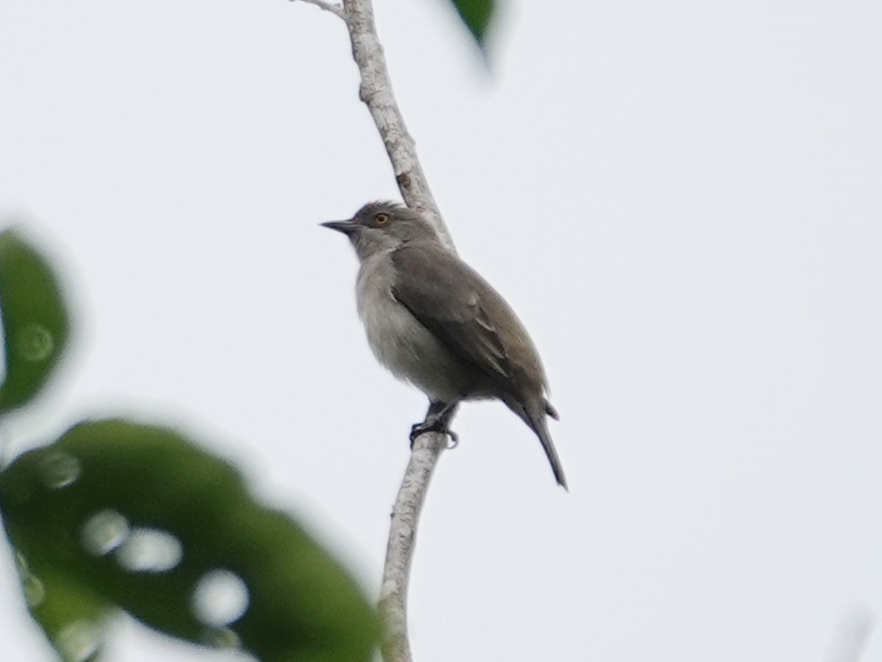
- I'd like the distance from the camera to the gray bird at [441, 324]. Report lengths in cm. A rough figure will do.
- I'd say 64cm.
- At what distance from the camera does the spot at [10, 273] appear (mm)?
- It's about 269mm away.
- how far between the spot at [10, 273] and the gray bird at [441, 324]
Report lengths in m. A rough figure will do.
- I'd say 0.38m.
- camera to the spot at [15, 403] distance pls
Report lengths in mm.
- Close to 267mm.
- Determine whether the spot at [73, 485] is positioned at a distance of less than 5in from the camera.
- No.
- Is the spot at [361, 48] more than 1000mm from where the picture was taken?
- No.
